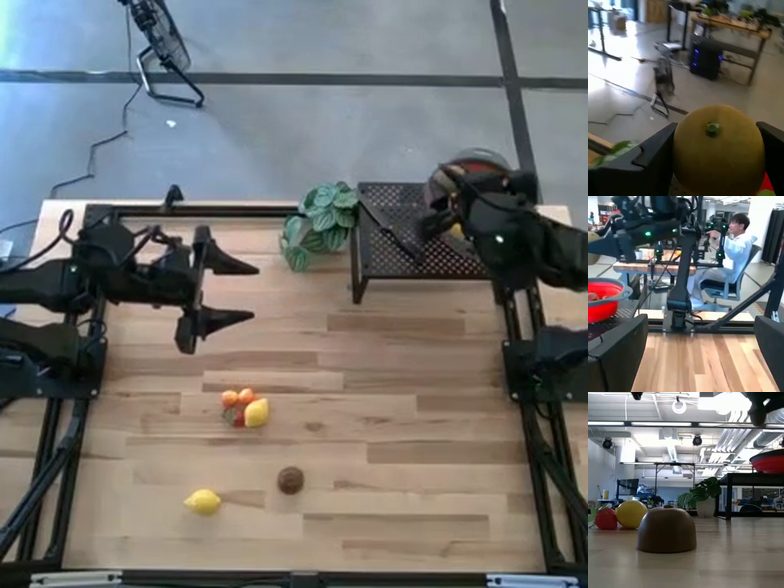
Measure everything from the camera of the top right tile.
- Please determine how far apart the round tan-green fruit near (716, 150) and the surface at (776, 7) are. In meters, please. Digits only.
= 4.931
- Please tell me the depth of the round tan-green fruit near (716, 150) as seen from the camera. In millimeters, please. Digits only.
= 75
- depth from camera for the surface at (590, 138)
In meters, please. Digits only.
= 0.528
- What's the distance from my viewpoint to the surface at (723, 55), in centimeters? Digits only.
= 303.9
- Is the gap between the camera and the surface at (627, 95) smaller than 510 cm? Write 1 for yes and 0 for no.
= 1
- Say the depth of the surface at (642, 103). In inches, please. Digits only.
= 85.4
